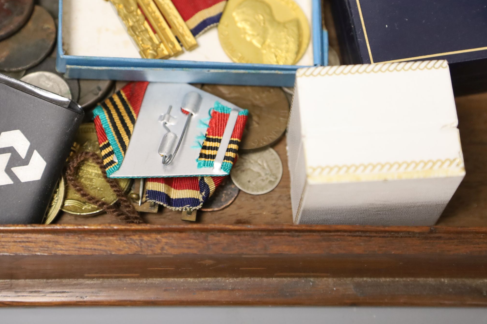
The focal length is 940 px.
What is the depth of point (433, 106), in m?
0.29
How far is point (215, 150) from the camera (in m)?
0.33
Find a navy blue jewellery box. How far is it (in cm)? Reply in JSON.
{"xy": [427, 7], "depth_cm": 33.6}
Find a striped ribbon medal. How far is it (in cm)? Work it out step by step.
Position in the image: (168, 187)
Opposite edges: (92, 112), (225, 176)
Span in pixels = √((225 − 92)² + (176 − 112)²) = 148 px
Actual span ≈ 5.2 cm
Distance from the camera = focal length × actual span / span in pixels = 940 × 5.2 / 148 = 33.0 cm
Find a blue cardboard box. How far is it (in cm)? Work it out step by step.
Position in the image: (181, 65)
Opposite edges: (61, 15), (321, 12)
Span in pixels = √((321 − 61)² + (15 − 12)²) = 260 px
Actual span ≈ 9.5 cm
Distance from the camera = focal length × actual span / span in pixels = 940 × 9.5 / 260 = 34.3 cm
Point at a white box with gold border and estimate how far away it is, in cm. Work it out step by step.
Position in the image: (374, 144)
Opposite edges: (291, 175), (455, 112)
Span in pixels = √((455 − 291)² + (175 − 112)²) = 176 px
Actual span ≈ 5.5 cm
Distance from the camera = focal length × actual span / span in pixels = 940 × 5.5 / 176 = 29.4 cm
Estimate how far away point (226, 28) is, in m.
0.35
